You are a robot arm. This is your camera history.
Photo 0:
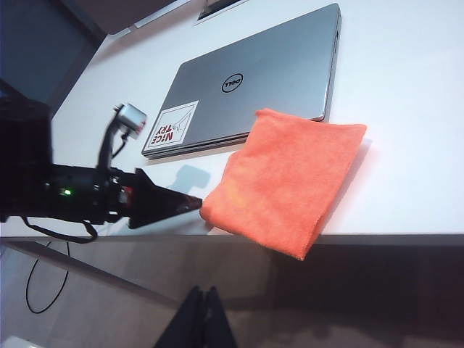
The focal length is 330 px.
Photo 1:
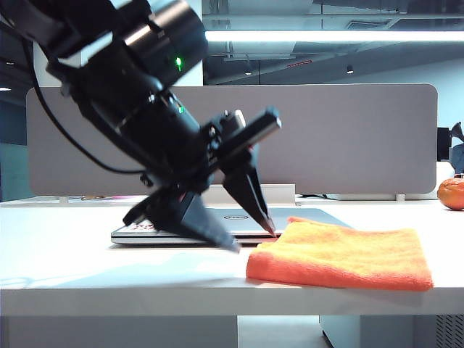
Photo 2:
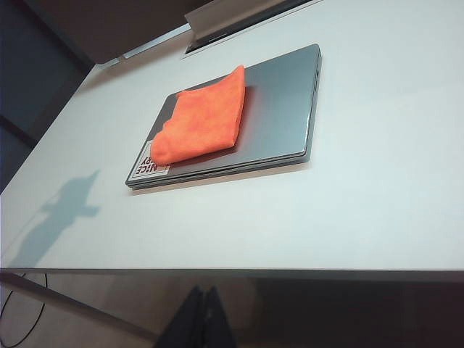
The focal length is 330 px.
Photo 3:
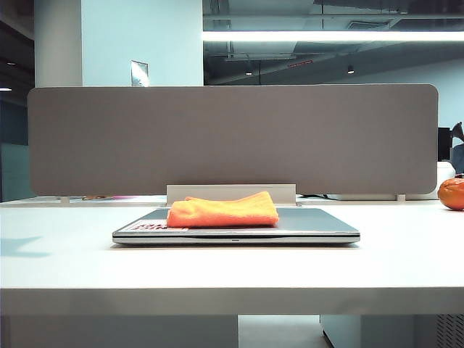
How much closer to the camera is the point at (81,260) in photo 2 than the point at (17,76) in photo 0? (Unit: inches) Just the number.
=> 89.3
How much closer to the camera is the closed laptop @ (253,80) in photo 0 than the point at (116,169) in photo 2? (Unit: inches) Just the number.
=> 5.9
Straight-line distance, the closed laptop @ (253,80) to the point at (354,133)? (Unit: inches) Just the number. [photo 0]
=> 8.5
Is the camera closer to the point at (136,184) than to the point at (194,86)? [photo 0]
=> yep
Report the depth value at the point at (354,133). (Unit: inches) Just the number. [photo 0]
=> 13.3
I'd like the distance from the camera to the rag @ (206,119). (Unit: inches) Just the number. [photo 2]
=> 20.6
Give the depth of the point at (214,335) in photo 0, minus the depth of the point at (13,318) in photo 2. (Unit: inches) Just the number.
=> -72.8
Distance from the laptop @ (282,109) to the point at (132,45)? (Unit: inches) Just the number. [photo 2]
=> 29.5
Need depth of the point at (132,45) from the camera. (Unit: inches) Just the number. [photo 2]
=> 40.6
